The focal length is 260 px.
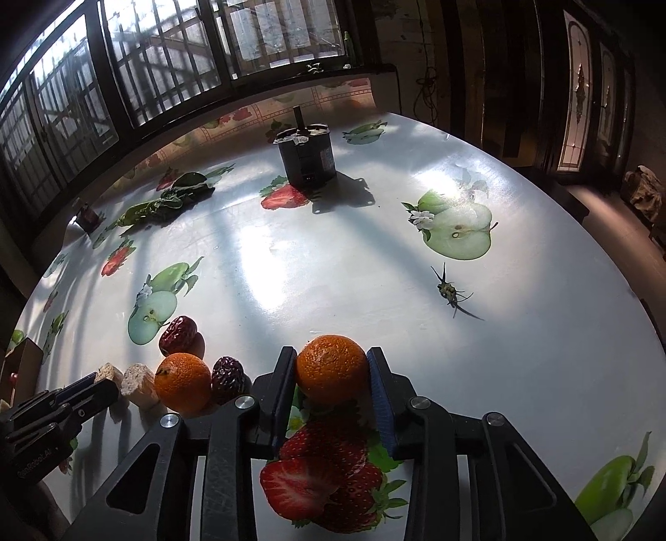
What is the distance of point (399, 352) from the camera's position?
127 mm

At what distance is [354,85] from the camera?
1.271 feet

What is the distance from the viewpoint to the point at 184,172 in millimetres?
433

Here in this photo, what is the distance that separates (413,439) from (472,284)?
0.368ft

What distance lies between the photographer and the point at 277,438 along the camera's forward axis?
6.7cm

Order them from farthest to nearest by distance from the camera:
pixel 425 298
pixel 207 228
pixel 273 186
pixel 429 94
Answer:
1. pixel 429 94
2. pixel 273 186
3. pixel 207 228
4. pixel 425 298

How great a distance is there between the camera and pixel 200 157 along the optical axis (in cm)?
44.3

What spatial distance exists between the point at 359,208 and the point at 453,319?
132mm

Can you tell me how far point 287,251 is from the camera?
19.7 cm

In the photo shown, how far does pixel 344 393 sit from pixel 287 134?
0.882ft

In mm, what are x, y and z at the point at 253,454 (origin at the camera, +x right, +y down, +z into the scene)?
(-23, 51, 64)

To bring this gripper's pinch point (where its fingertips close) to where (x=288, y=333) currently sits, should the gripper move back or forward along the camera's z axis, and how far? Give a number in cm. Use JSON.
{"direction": "forward", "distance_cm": 1.8}

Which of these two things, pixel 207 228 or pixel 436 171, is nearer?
pixel 436 171

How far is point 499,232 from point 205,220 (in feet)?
0.95

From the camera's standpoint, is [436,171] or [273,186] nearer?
[436,171]

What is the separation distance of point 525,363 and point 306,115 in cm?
52.9

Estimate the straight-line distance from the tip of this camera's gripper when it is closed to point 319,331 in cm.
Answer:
2.0

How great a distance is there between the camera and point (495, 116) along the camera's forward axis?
0.73 m

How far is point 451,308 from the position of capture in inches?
5.38

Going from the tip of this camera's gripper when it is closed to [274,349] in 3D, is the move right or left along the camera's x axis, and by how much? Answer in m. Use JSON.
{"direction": "left", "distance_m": 0.032}

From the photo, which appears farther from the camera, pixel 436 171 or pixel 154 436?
pixel 436 171

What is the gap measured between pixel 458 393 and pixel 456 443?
5.0cm

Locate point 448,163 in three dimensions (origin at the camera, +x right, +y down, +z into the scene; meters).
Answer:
(0.116, -0.121, 0.208)

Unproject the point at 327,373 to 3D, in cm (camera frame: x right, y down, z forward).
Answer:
(-0.1, 3.6, 10.3)

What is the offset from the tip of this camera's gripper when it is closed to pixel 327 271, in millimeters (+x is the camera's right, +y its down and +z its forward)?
(-2, -47, 45)

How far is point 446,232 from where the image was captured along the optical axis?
0.17m

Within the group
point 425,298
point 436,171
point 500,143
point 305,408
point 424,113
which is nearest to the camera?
point 305,408
